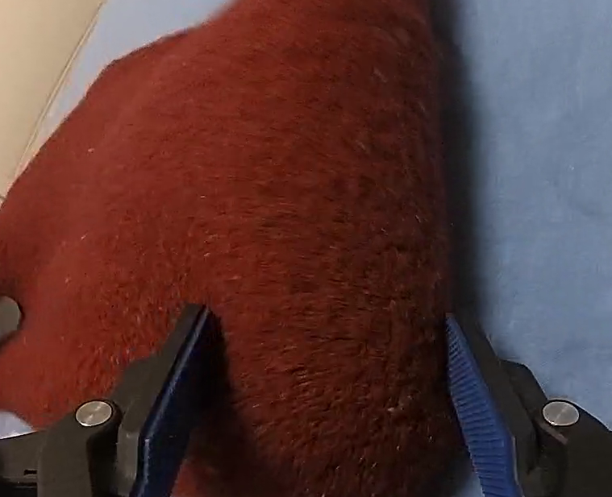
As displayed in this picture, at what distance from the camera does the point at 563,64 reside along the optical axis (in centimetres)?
15.6

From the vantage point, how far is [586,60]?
149mm

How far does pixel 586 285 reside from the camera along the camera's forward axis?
0.423 feet

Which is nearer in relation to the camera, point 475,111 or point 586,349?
point 586,349

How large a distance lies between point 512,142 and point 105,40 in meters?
0.719

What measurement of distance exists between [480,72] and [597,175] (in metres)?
0.070

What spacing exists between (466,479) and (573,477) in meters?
0.081

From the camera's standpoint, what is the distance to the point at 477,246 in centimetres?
16.0

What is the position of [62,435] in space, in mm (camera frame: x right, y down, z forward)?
(-40, 32, 72)

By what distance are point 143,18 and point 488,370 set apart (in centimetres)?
62.1

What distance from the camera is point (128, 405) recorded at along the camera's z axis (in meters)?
0.084

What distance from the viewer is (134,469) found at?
0.071m

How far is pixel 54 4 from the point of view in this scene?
1.150m

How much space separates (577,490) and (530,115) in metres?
0.138

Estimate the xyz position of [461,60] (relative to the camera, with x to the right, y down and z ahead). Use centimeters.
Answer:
(6.5, -7.8, 19.1)

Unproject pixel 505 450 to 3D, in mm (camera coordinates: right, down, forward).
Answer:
(32, 34, 72)

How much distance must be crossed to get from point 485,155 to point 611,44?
64 millimetres

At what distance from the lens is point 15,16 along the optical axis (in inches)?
41.77

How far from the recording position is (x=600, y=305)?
0.124m

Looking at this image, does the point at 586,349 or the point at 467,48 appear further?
the point at 467,48
